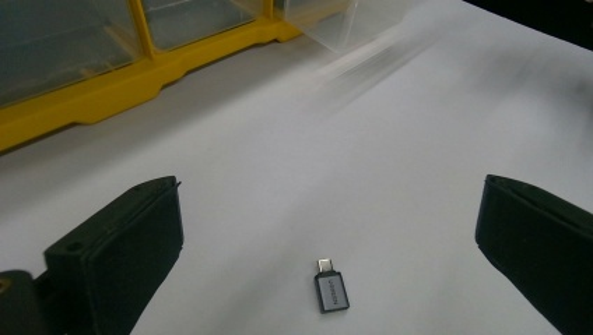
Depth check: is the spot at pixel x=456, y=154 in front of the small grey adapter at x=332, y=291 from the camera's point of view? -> No.
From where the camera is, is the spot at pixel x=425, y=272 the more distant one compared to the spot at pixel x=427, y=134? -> No.
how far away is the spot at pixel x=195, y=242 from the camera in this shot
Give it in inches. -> 6.6 inches.
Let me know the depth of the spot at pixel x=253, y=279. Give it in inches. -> 6.3 inches.
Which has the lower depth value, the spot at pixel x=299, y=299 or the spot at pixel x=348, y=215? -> The spot at pixel x=299, y=299.
